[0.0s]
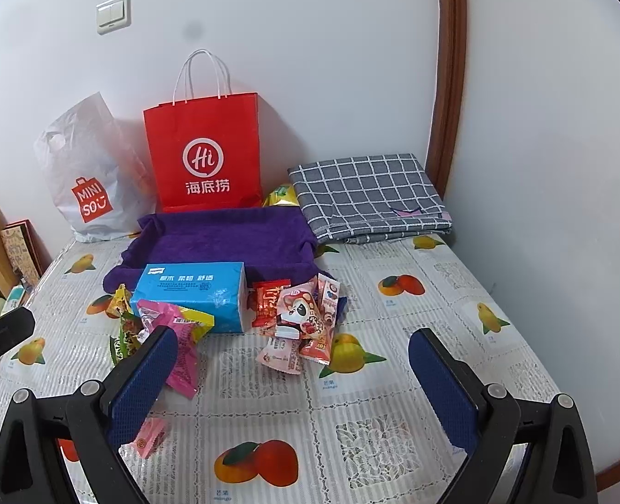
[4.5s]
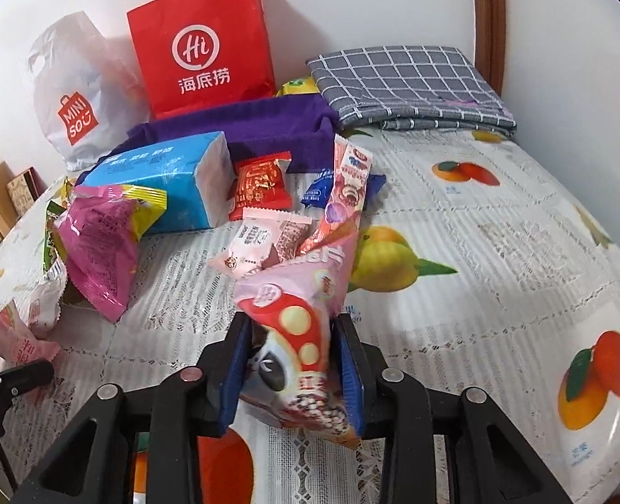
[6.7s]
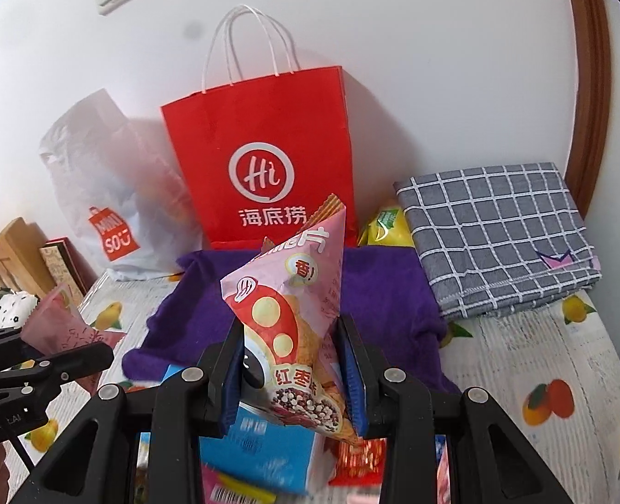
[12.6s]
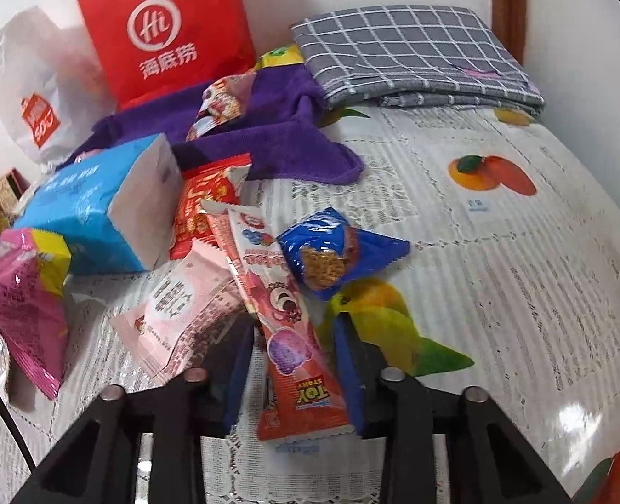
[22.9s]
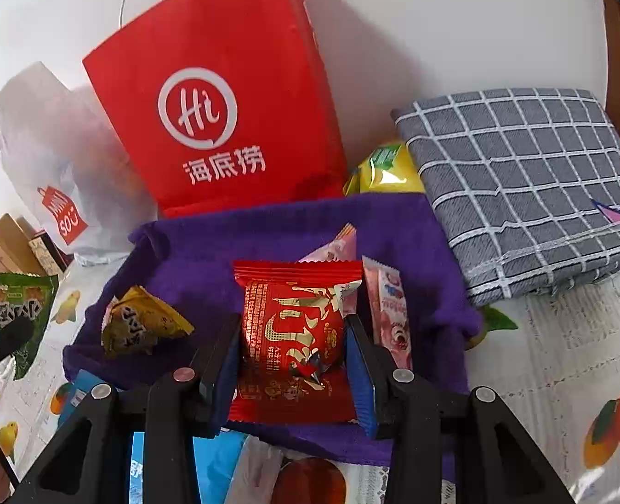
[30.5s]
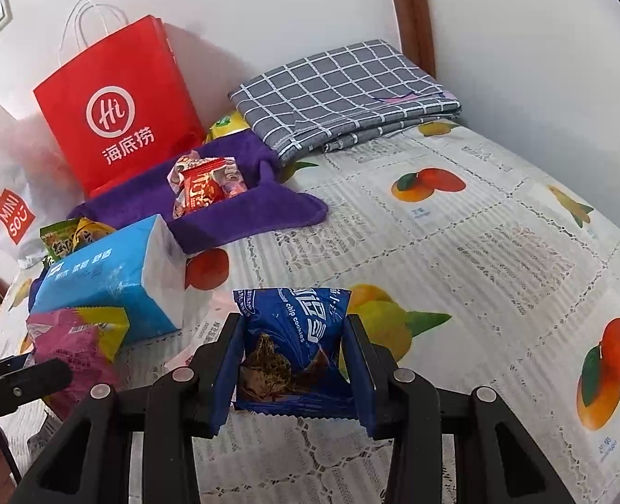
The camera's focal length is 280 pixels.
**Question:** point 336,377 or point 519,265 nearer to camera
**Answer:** Point 336,377.

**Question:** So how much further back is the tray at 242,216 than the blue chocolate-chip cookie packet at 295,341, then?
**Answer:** 145 mm.

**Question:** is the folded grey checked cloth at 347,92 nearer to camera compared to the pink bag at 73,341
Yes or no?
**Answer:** No.

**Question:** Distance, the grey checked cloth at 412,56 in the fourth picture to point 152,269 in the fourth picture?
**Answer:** 387 mm.

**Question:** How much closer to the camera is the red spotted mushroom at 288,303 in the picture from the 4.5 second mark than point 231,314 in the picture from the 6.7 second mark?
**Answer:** 260 mm.

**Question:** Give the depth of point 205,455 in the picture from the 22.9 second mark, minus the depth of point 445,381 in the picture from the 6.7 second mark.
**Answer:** -141 mm.

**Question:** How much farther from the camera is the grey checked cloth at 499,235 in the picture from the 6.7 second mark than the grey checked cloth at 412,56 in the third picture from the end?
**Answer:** 54 mm.

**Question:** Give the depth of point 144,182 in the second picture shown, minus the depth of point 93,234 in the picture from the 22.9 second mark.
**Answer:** -112 mm.

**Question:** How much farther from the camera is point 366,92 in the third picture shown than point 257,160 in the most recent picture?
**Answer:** 62 mm.

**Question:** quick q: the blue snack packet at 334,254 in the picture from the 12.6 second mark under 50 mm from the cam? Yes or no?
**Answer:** No.

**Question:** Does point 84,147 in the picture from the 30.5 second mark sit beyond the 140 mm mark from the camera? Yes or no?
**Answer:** Yes.

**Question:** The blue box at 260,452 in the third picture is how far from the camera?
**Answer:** 170 mm.

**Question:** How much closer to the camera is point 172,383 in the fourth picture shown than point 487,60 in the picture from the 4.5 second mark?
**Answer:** 354 mm.

